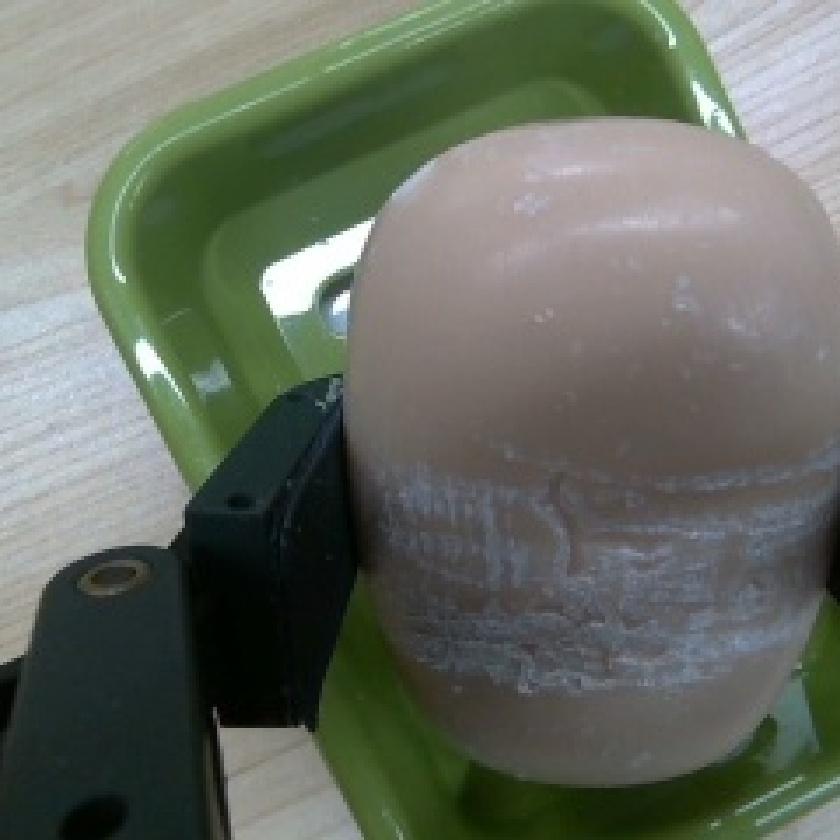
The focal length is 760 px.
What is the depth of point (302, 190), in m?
0.118
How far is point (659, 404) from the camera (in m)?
0.064
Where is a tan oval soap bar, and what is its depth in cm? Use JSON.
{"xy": [603, 386], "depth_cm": 6.4}
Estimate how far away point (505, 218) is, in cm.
6.3
